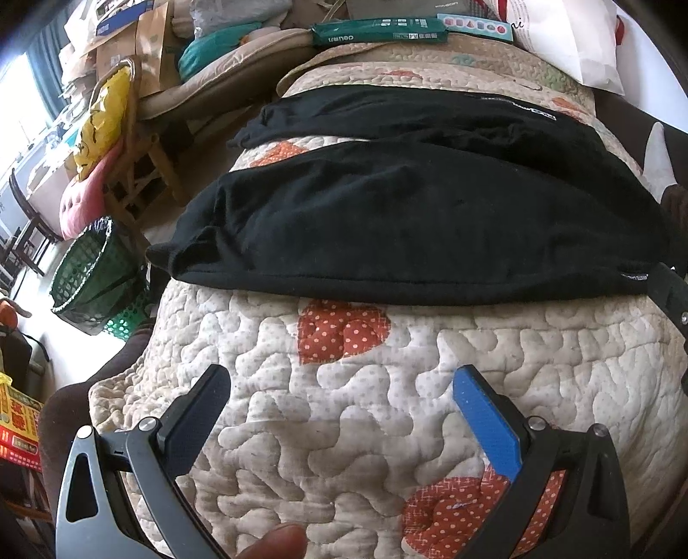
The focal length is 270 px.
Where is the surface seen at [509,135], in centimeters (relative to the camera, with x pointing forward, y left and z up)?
(16.8, -14.7, 13.5)

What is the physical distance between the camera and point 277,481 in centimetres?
9.1

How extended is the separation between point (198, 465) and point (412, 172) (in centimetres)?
22.9

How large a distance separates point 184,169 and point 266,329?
3.887 ft

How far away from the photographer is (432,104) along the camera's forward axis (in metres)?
0.216

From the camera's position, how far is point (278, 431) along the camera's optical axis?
10.4cm

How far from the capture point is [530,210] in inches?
5.86

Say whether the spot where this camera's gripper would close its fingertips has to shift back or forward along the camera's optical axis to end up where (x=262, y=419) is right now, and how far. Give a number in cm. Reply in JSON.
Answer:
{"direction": "back", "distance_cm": 2.2}

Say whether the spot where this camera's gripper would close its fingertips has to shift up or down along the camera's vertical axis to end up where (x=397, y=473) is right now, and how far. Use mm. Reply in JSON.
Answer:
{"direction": "down", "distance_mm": 43}

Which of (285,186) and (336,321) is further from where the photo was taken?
(285,186)

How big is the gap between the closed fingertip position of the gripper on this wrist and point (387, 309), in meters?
0.034

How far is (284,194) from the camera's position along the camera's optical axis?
184 mm

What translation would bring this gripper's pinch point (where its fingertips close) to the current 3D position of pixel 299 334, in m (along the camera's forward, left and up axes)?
(0.000, 0.021, 0.012)

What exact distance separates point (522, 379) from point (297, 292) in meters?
0.122

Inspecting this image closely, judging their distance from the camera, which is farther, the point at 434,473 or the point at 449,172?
the point at 449,172

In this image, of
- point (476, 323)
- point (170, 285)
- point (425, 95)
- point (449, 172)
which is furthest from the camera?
point (425, 95)

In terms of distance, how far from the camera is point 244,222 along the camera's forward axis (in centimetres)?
17.9

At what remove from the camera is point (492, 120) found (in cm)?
17.9

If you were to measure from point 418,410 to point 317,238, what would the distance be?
107 millimetres

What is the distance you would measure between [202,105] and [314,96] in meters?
0.441

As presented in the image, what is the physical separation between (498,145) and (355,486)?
10.04 inches

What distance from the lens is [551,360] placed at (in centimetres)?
10.3

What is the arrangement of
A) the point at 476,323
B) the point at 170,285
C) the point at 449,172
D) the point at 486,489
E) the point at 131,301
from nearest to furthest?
the point at 486,489 → the point at 476,323 → the point at 449,172 → the point at 170,285 → the point at 131,301

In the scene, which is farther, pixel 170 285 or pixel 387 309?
pixel 170 285

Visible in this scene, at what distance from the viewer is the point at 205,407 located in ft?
0.273

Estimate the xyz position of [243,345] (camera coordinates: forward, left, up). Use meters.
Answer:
(0.133, 0.053, -0.031)

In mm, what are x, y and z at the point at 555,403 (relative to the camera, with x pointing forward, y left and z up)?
(91, -107, -57)
